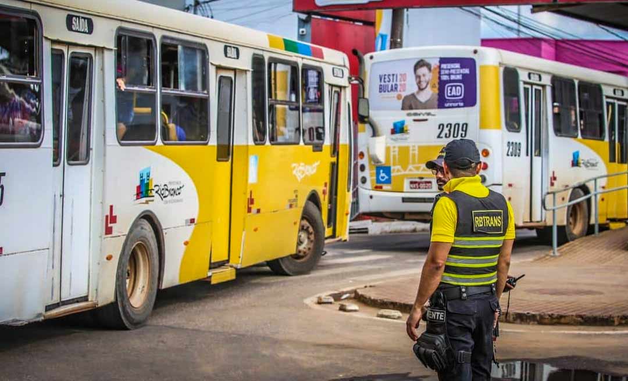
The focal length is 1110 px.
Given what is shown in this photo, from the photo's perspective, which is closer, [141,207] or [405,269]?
[141,207]

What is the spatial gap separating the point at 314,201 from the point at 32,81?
23.3ft

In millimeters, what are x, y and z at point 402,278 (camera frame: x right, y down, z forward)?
(1168, 1160, 14664)

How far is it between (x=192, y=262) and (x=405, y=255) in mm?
7318

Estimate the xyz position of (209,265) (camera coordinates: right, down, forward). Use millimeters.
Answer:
(-1158, 831, 12289)

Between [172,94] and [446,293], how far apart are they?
19.0 feet

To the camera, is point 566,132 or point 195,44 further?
point 566,132

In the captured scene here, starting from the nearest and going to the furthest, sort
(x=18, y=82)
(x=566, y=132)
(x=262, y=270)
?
1. (x=18, y=82)
2. (x=262, y=270)
3. (x=566, y=132)

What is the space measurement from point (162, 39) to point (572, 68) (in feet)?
38.4

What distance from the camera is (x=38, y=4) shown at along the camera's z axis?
9000mm

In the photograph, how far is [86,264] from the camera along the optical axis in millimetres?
9719

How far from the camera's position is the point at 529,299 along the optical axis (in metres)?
12.2

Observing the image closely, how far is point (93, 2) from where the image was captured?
387 inches

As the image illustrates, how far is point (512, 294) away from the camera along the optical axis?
41.6 ft

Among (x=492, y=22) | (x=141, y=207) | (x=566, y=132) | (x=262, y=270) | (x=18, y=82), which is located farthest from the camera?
(x=492, y=22)

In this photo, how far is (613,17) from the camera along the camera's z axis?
2952cm

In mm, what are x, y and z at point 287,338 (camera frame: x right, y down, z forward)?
(-244, 1371, 10273)

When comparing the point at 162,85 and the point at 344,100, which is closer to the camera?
the point at 162,85

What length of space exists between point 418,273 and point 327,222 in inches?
59.7

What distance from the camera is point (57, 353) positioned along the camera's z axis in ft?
30.3

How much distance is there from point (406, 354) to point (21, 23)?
4215mm

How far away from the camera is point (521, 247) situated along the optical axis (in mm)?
20516

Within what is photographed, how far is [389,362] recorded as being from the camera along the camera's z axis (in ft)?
30.0
